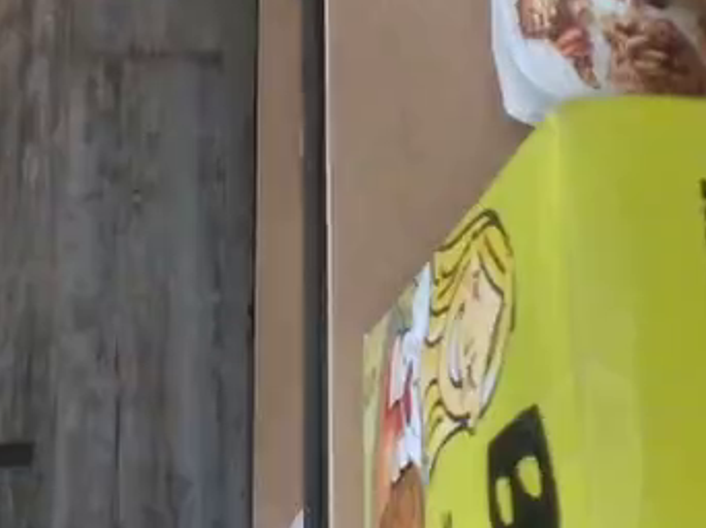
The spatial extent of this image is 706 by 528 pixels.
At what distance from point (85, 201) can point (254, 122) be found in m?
0.164

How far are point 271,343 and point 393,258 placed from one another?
2.198 feet

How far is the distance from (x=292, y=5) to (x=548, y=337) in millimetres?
931

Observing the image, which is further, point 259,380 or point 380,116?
point 259,380

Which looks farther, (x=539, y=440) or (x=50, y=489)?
(x=50, y=489)

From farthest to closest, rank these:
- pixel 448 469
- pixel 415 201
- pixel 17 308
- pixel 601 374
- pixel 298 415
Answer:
pixel 17 308 > pixel 298 415 > pixel 415 201 > pixel 448 469 > pixel 601 374

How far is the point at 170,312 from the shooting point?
105.2 centimetres

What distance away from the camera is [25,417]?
1014mm

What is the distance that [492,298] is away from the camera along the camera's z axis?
0.189 meters

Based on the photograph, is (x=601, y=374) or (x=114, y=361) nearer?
(x=601, y=374)

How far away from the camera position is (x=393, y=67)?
13.07 inches

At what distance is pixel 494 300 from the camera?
0.621 ft

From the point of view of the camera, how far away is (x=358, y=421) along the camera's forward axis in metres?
0.303

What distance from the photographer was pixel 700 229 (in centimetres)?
16.1

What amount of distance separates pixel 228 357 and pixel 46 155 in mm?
238

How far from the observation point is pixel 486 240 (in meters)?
0.197

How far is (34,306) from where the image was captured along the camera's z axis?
1.040 m

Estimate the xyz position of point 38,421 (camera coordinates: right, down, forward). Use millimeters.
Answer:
(-254, 127, 1013)

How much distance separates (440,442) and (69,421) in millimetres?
844

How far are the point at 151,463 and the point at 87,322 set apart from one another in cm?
12.9

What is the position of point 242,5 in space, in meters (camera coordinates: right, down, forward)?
(-0.102, -0.239, 1.142)

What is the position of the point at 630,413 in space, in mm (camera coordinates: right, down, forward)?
(34, 18, 153)

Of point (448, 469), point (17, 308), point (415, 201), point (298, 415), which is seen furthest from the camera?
point (17, 308)
